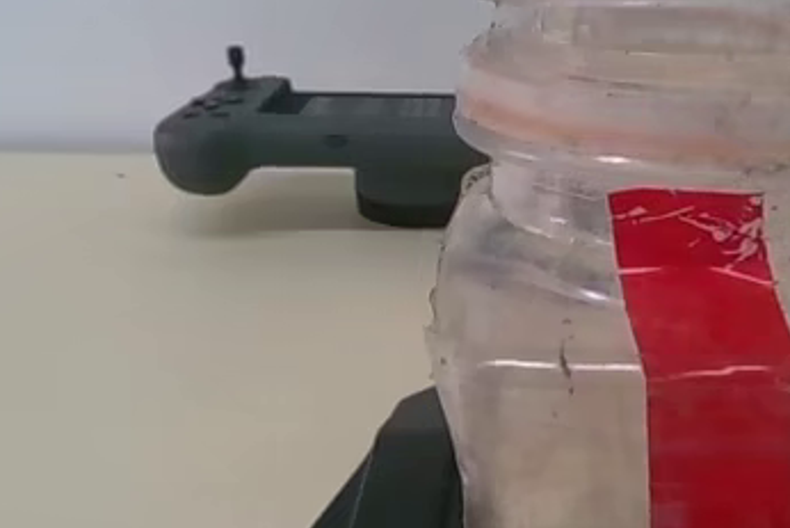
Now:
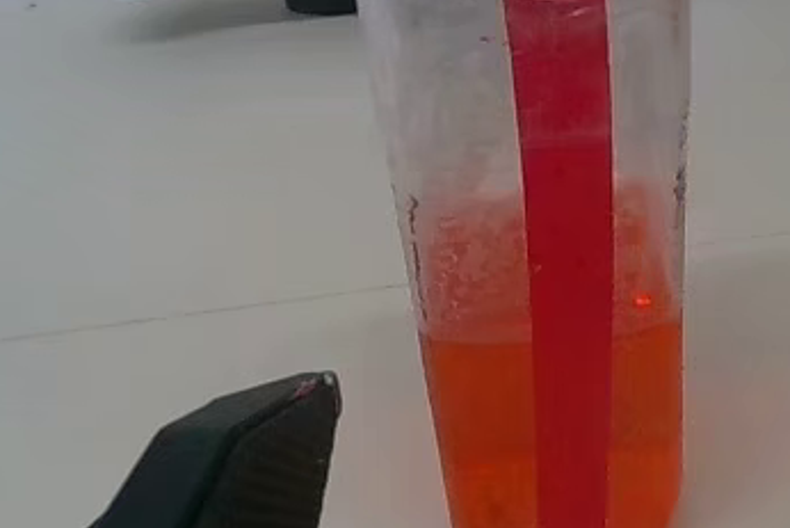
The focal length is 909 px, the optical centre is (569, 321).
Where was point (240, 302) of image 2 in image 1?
out of view
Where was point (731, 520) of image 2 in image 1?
out of view
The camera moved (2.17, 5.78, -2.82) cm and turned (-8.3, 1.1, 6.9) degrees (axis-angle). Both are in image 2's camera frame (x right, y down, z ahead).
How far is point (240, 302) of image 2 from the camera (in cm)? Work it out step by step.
Match in image 1: out of view, so can't triangulate
Depth ~ 24.0 cm
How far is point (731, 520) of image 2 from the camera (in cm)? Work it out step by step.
Match in image 1: out of view, so can't triangulate
Depth ~ 17.0 cm
